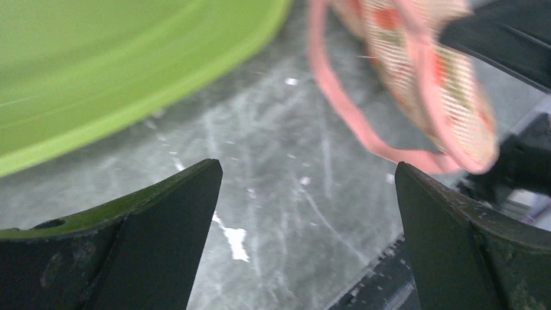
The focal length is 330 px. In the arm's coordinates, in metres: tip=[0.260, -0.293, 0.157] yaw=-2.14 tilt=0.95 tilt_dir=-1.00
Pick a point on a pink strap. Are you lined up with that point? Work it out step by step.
Pink strap: at (336, 95)
Going straight down, the gripper lands at: (226, 139)
Offset right in the image ≈ 0.105 m
Offset up in the image ≈ 0.039 m
Image right, in the arm's axes = (cos(yaw), sin(yaw)) = (cos(-2.14), sin(-2.14)) = (-0.539, -0.842)
Image up, in the arm's axes = (-sin(yaw), cos(yaw)) = (0.842, -0.539)
Move = offset right × image right + offset up × image up = 0.105 × (-0.539, -0.842) + 0.039 × (0.842, -0.539) = (-0.024, -0.109) m
New position = tip + move = (0.260, -0.293) + (-0.024, -0.109) = (0.236, -0.402) m
Distance to move = √((-0.024)² + (-0.109)²) = 0.112 m
Lined up (within 0.02 m)? 0.112 ≥ 0.02, so no
